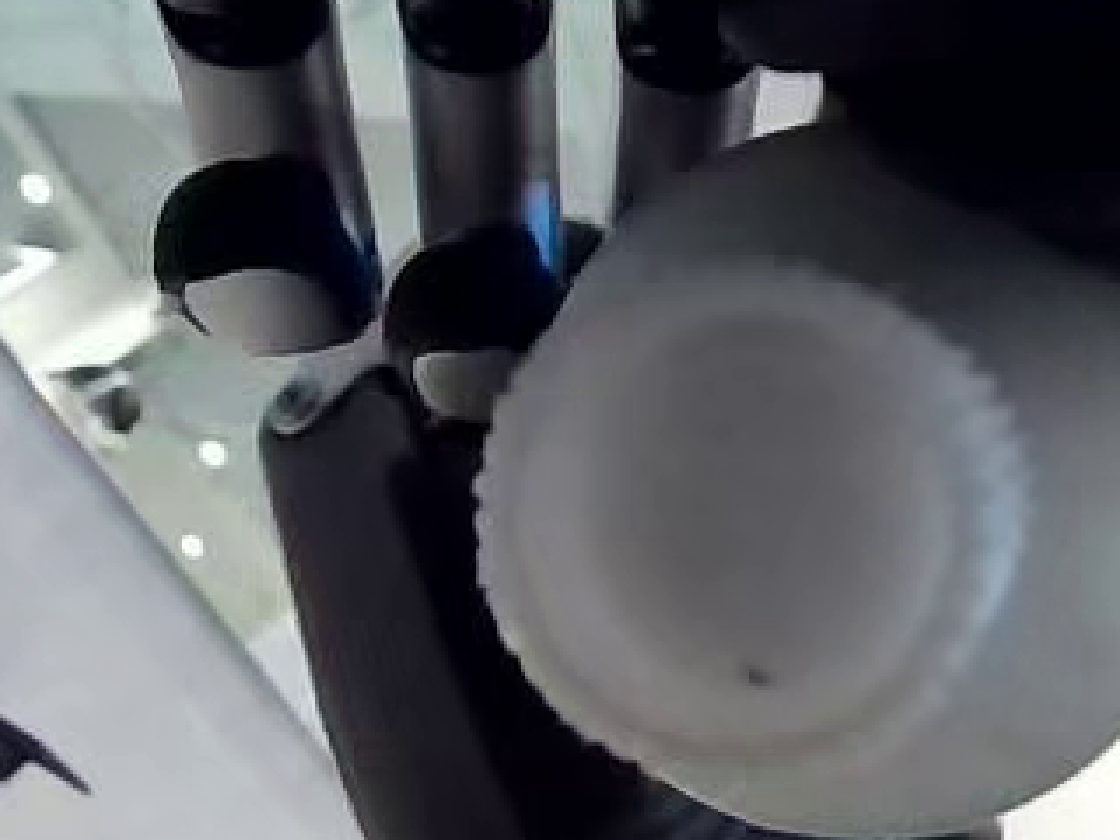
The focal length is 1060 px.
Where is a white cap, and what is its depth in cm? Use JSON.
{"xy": [845, 523], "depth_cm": 7.3}
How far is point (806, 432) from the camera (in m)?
0.073
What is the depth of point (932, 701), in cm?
7.2
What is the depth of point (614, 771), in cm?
17.1
